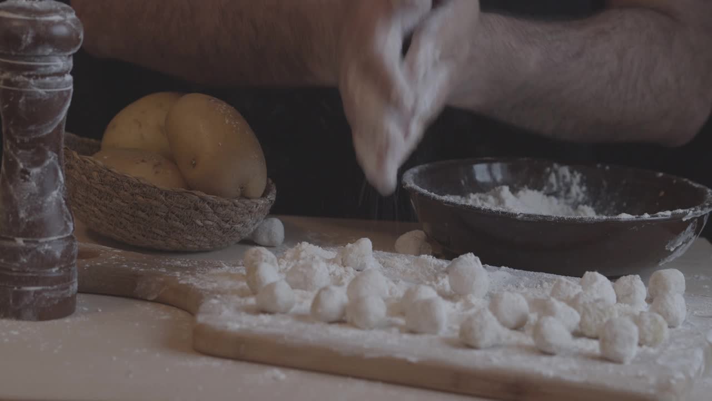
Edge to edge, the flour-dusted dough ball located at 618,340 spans 1 in.
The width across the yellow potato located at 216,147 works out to 3 in.
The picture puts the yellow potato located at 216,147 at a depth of 48 in.
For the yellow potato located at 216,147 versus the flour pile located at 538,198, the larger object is the flour pile.
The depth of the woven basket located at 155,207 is 46 in.
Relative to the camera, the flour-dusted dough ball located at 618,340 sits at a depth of 37 in.
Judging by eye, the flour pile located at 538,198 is 52 in from the camera.
